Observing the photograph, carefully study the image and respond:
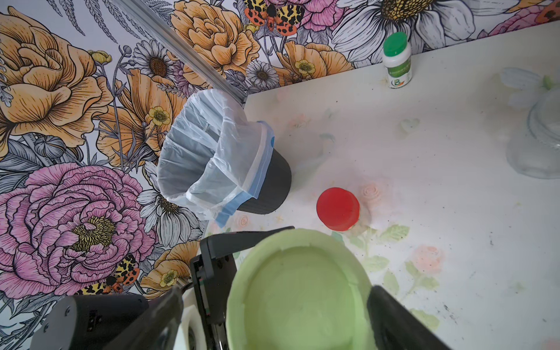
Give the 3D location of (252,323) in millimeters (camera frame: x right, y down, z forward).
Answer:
(-11, 67, 100)

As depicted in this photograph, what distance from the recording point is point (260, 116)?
2.378ft

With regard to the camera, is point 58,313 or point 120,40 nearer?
point 58,313

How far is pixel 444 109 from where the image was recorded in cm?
39.6

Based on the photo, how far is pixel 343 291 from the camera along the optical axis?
4.23 inches

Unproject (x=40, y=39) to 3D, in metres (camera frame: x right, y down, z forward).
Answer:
(-0.523, -0.301, 0.439)

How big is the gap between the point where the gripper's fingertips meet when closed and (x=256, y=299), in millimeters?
14

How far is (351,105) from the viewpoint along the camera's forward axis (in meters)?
0.518

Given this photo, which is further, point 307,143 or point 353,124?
point 307,143

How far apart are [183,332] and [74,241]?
1.949 ft

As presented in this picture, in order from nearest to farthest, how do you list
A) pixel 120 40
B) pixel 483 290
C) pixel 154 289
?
pixel 483 290 < pixel 120 40 < pixel 154 289

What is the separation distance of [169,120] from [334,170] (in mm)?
555

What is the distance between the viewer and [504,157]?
32.8 cm

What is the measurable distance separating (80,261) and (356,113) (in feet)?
2.696

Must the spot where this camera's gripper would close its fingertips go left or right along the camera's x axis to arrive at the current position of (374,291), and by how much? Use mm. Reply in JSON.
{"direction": "right", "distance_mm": 45}

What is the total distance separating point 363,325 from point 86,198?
695 millimetres

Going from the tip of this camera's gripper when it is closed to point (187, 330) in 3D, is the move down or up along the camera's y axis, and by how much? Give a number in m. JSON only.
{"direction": "down", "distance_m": 0.053}

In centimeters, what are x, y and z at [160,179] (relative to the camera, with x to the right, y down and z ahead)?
(-25.6, -0.6, 43.9)

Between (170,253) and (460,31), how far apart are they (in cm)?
96.8

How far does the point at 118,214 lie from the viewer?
1.899 ft

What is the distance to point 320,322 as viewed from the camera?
0.103 m

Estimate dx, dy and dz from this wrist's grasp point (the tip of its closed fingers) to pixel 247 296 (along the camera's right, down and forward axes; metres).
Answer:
(-0.015, 0.004, 0.005)

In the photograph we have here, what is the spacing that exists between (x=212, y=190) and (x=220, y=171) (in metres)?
0.039

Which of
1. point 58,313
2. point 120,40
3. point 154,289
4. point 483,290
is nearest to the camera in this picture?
point 58,313

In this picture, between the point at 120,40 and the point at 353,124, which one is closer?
the point at 353,124

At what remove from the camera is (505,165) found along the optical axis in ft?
1.065

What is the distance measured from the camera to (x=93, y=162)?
1.722ft
